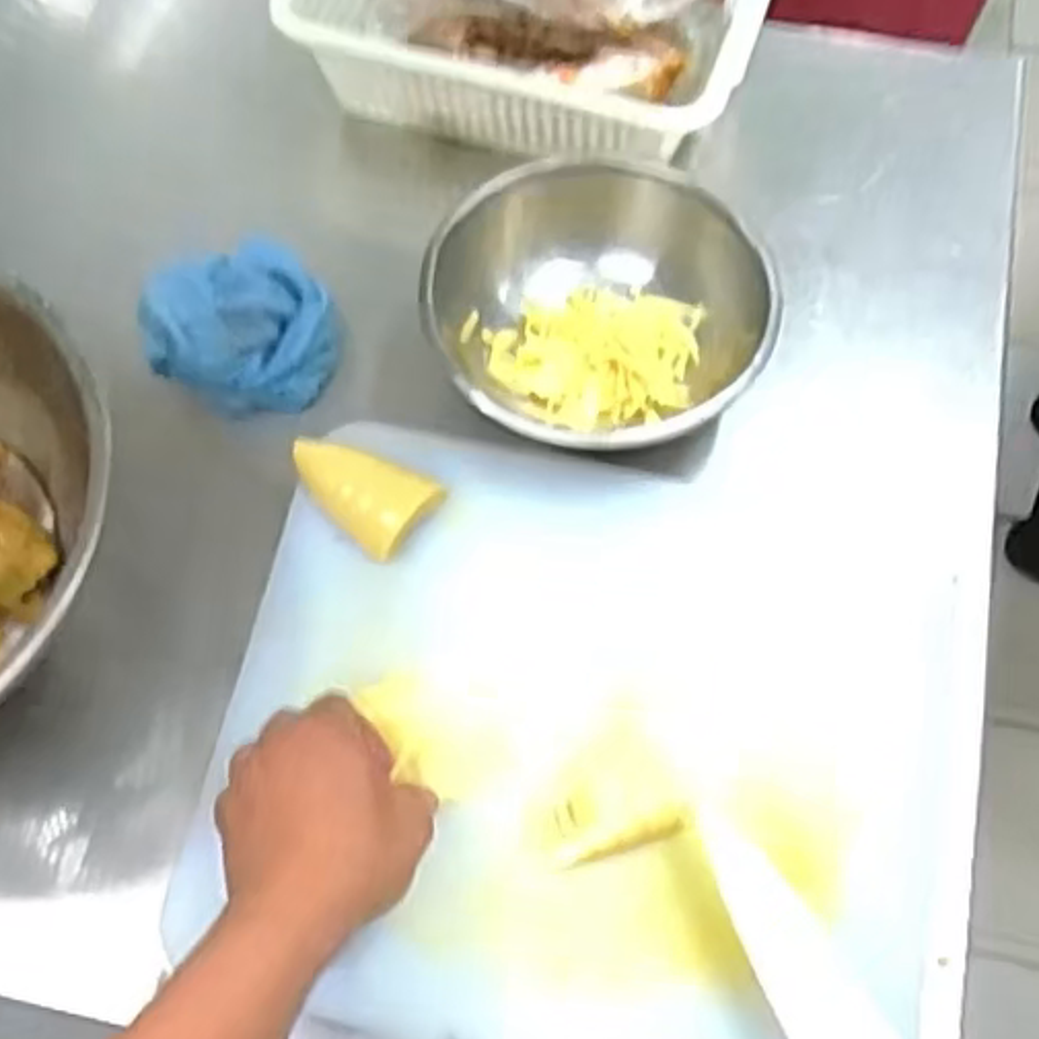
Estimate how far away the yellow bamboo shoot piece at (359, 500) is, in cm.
69.5
